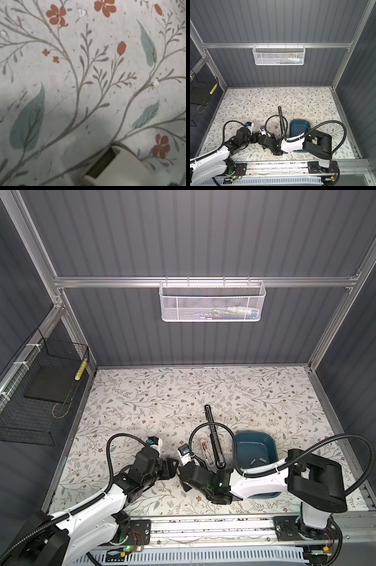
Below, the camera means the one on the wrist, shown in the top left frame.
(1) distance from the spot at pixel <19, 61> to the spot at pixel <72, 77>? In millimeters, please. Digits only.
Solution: 30
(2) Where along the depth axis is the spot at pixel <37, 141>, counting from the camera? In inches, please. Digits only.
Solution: 4.7
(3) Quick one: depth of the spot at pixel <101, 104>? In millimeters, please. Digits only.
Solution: 137
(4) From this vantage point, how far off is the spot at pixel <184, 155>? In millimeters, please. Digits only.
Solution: 164
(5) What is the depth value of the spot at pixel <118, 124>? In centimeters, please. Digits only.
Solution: 14.1
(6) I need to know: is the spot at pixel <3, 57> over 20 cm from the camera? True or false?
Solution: False.
